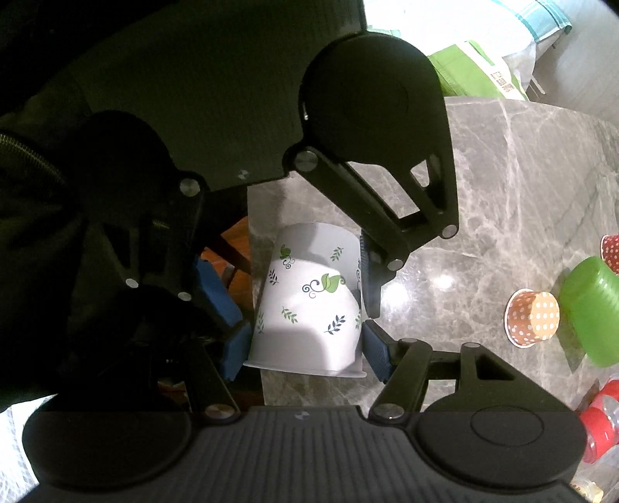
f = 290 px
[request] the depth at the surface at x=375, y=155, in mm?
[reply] 79 millimeters
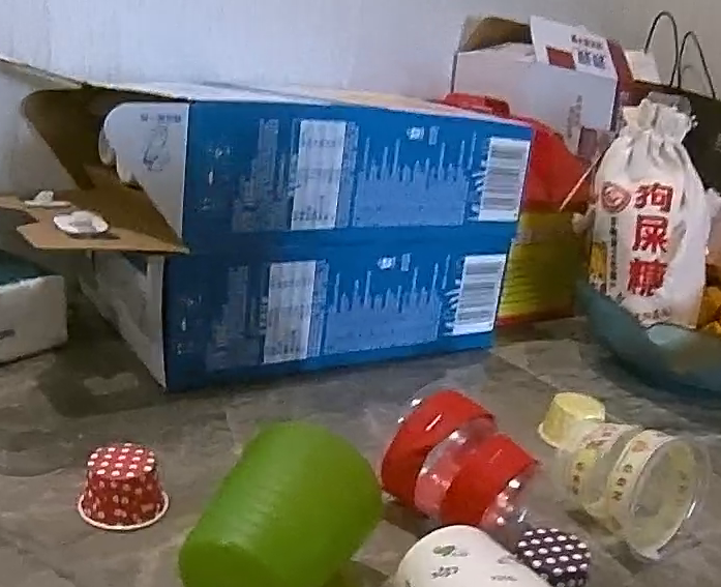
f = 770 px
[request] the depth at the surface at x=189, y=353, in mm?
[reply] 523 millimeters
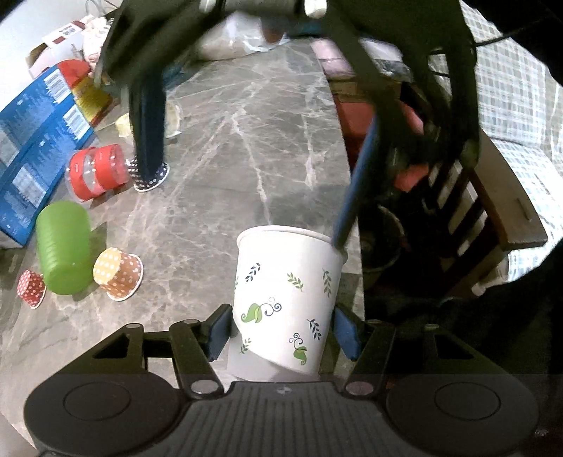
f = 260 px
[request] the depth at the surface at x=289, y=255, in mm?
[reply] 122 millimeters
